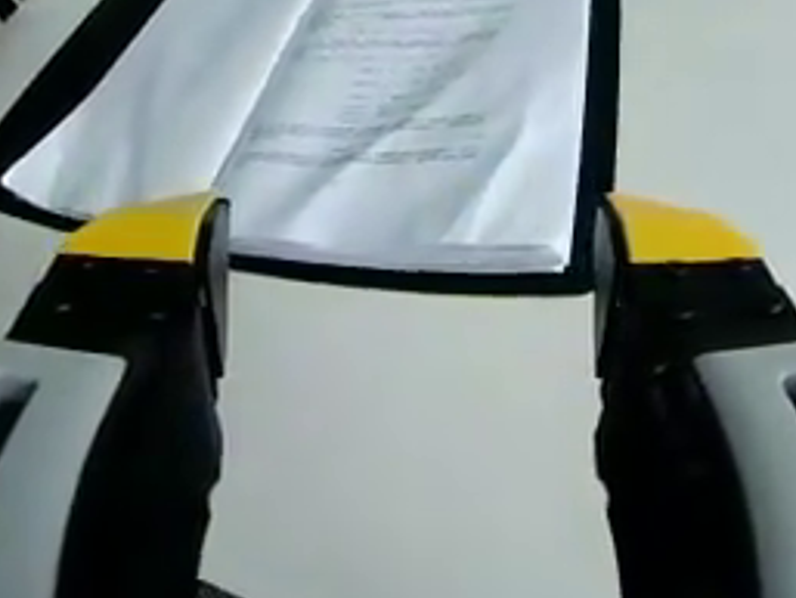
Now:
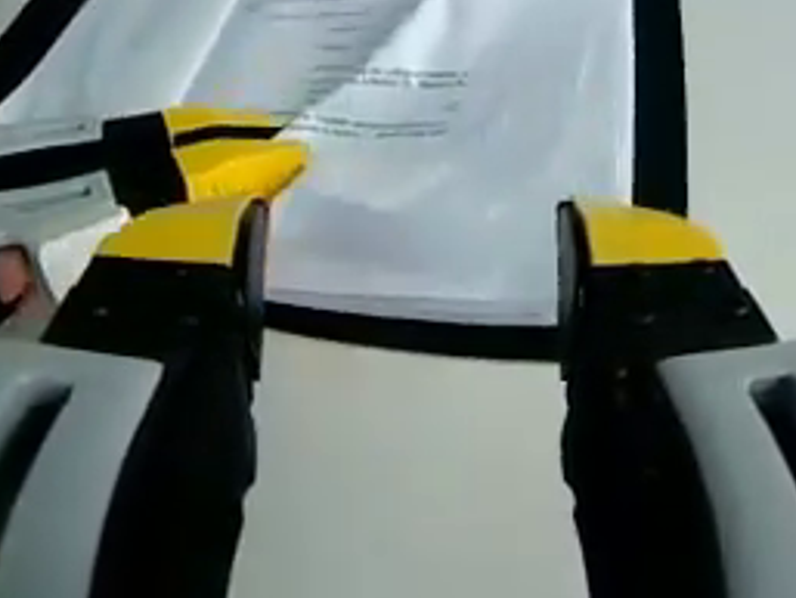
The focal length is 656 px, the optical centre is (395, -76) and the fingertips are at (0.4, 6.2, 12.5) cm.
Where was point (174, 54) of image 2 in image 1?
[233, 90]
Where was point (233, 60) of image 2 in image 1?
[286, 96]
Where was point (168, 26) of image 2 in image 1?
[223, 68]
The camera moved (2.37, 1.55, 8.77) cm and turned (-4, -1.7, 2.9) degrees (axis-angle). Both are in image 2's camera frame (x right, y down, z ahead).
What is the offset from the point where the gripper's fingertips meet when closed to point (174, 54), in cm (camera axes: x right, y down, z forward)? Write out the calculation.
Same point in image 1: (233, 90)
Lens distortion: small
Without the rotation = (233, 90) rotated by (4, 1.7, -2.9) degrees = (263, 48)
Shift in x = 263 - 174 = 89 px
Pixels from centre = 263 - 395 = -132 px
Depth = (focal length × move right - pixels from centre × move ahead) / shift = (656 × 2.37 - (-132) × 8.77) / 89 = (1554.72 - (-1157.64)) / 89 = 2712.36 / 89 = 30.5 cm
Right of the camera ≈ -10.8 cm
Down from the camera ≈ 6.3 cm
Offset = (right, down, depth) - fingertips = (-10.8, 6.3, 30.5) - (0.4, 6.2, 12.5) = (-11.2, 0.1, 18.0) cm
Between the fingers? no
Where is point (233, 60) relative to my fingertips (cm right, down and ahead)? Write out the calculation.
Same point in image 1: (286, 96)
Lens distortion: small
Without the rotation = (286, 96) rotated by (4, 1.7, -2.9) degrees = (315, 52)
Shift in x = 315 - 233 = 82 px
Pixels from centre = 315 - 395 = -80 px
Depth = (focal length × move right - pixels from centre × move ahead) / shift = (656 × 2.37 - (-80) × 8.77) / 82 = (1554.72 - (-701.6)) / 82 = 2256.32 / 82 = 27.5 cm
Right of the camera ≈ -7.0 cm
Down from the camera ≈ 5.9 cm
Offset = (right, down, depth) - fingertips = (-7.0, 5.9, 27.5) - (0.4, 6.2, 12.5) = (-7.4, -0.3, 15.0) cm
Between the fingers? no
